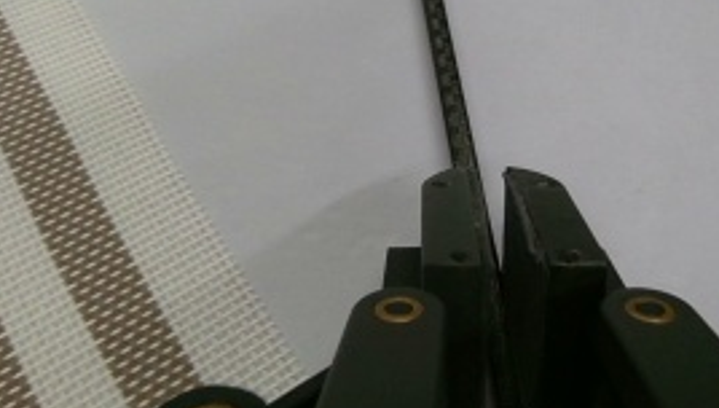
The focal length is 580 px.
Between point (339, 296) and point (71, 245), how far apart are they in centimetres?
5.0

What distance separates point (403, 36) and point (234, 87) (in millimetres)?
39

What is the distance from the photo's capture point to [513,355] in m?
0.09

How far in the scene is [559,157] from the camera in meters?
0.12

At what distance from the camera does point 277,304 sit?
0.359ft

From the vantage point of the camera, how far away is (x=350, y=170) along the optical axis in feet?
0.39

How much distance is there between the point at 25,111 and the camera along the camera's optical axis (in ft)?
0.41

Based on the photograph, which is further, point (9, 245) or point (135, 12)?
point (135, 12)

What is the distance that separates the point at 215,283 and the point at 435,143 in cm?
5.1

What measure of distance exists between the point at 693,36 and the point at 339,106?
0.289 feet

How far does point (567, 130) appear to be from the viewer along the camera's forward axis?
12.2 centimetres

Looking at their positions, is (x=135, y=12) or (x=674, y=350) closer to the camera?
(x=674, y=350)

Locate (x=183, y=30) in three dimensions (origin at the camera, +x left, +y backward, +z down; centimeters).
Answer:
(3.8, -13.2, -3.8)

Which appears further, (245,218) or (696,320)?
(245,218)

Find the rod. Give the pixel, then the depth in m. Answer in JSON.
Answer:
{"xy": [438, 36], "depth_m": 0.130}

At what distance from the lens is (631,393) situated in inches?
2.31

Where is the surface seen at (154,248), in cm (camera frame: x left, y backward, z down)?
(3.7, -11.3, 0.8)

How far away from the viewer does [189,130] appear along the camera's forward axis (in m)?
0.12
